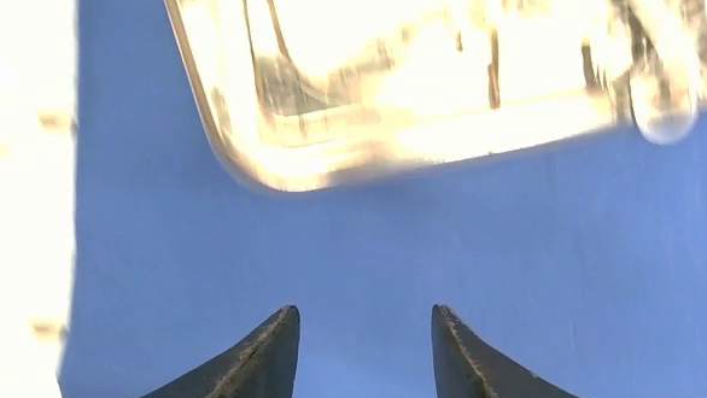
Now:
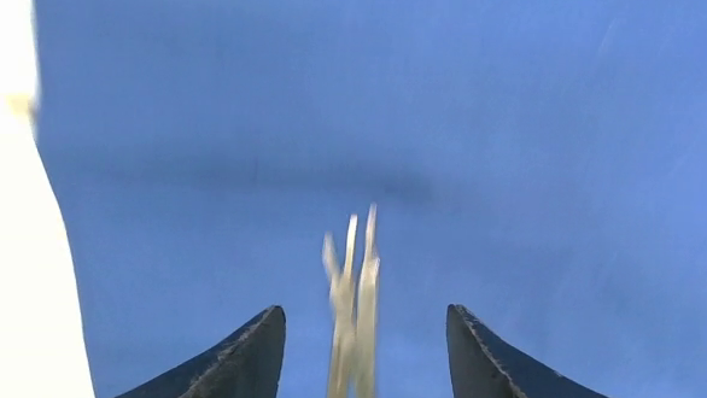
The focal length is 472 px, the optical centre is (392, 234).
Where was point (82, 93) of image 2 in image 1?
[109, 346]
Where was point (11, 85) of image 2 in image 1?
[45, 332]
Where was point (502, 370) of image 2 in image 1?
on the gripper
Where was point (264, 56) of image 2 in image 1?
hidden
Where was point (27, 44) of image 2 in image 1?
[65, 302]
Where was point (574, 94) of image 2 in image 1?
hidden
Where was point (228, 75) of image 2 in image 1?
hidden
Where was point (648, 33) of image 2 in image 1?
[607, 342]
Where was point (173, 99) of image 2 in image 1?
[191, 358]
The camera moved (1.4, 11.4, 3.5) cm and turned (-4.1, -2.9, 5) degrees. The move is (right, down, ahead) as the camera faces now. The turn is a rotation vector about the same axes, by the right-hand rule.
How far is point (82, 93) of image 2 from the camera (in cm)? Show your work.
Same point in image 1: (109, 346)
Lens distortion: small
Without the rotation = (109, 346) rotated by (4.1, 2.9, -5) degrees = (153, 330)
Shift in y = 330 - 93 = 237 px
Pixels from centre = 330 - 234 = 96 px
Depth = (focal length * move down - pixels from centre * move ahead) / shift = (472 * 11.4 - 96 * 3.5) / 237 = (5380.8 - 336) / 237 = 5044.8 / 237 = 21.3 cm
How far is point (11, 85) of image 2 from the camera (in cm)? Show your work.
Same point in image 1: (45, 332)
Lens distortion: small
Without the rotation = (45, 332) rotated by (4.1, 2.9, -5) degrees = (93, 322)
Shift in y = 322 - 85 = 237 px
Pixels from centre = 322 - 234 = 88 px
Depth = (focal length * move down - pixels from centre * move ahead) / shift = (472 * 11.4 - 88 * 3.5) / 237 = (5380.8 - 308) / 237 = 5072.8 / 237 = 21.4 cm
